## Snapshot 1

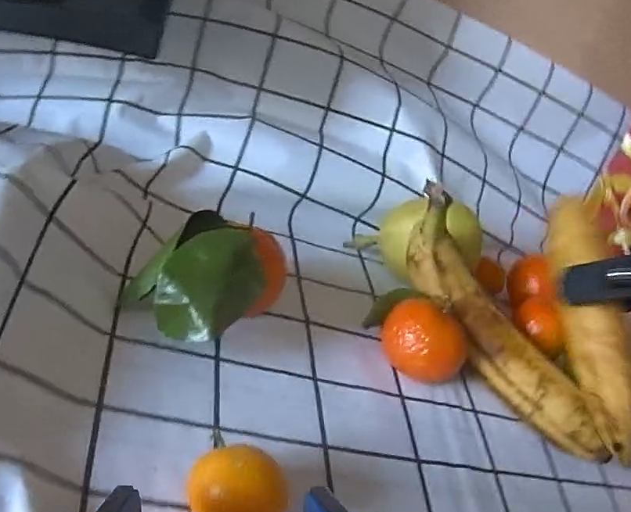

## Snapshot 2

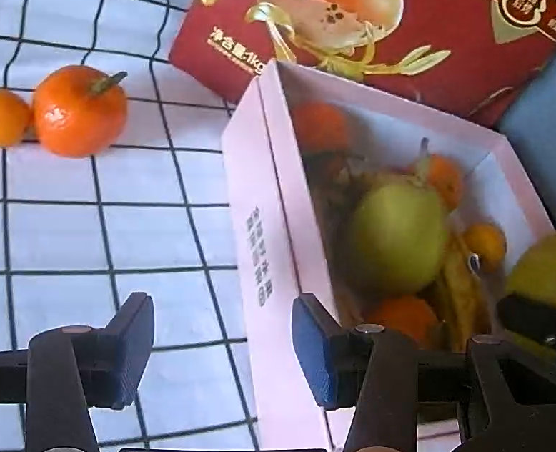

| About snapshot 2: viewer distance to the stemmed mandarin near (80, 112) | 23.5 cm |
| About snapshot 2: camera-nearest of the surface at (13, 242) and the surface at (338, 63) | The surface at (13, 242) |
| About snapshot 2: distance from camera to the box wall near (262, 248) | 24.7 cm |
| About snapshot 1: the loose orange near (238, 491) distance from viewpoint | 17.3 cm |
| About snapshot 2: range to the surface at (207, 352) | 23.4 cm |
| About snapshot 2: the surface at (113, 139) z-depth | 25.4 cm |
